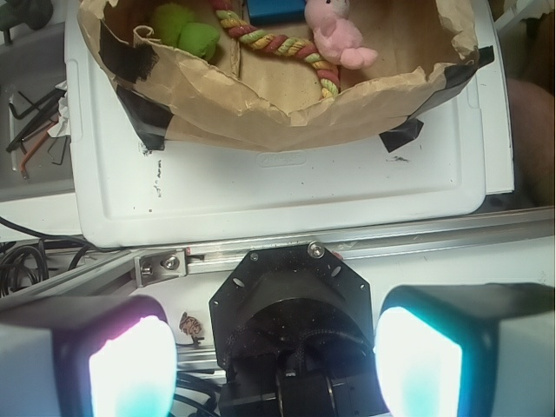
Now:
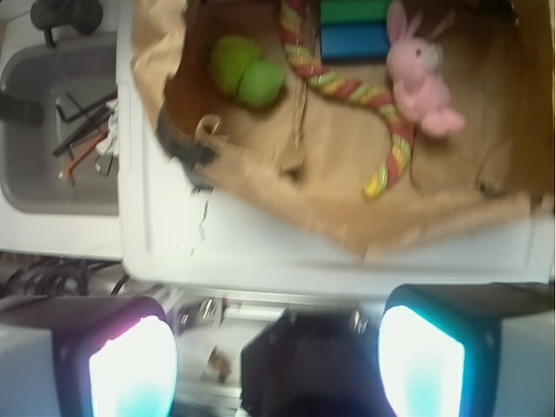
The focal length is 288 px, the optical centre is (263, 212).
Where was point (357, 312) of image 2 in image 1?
[314, 242]
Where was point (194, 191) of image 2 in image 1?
[146, 152]
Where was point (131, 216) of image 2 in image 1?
[86, 183]
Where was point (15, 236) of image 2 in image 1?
out of view
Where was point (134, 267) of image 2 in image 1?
[92, 235]
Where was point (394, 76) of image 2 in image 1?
[313, 26]
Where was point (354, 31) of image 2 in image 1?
out of view
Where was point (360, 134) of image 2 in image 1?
[292, 82]
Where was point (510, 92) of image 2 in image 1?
[414, 32]
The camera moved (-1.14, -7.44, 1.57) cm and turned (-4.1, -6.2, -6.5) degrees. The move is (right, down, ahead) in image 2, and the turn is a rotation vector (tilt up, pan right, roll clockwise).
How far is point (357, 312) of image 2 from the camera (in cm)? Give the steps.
Same point in image 1: (314, 242)
Lens distortion: small
Without the rotation = (314, 242) rotated by (4.1, 6.2, 6.5) degrees = (344, 229)
Disparity in y = 229 - 312 = -83 px
Pixels from centre = 229 - 212 = 17 px
Depth = (focal length * move down - pixels from centre * move ahead) / disparity = (288 * (-7.44) - 17 * 1.57) / (-83) = (-2142.72 - 26.69) / (-83) = -2169.41 / (-83) = 26.1 cm
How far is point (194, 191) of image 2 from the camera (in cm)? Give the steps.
Same point in image 1: (146, 152)
Lens distortion: small
Without the rotation = (146, 152) rotated by (4.1, 6.2, 6.5) degrees = (187, 122)
Disparity in y = 122 - 191 = -69 px
Pixels from centre = 122 - 212 = -90 px
Depth = (focal length * move down - pixels from centre * move ahead) / disparity = (288 * (-7.44) - (-90) * 1.57) / (-69) = (-2142.72 - (-141.3)) / (-69) = -2001.42 / (-69) = 29.0 cm
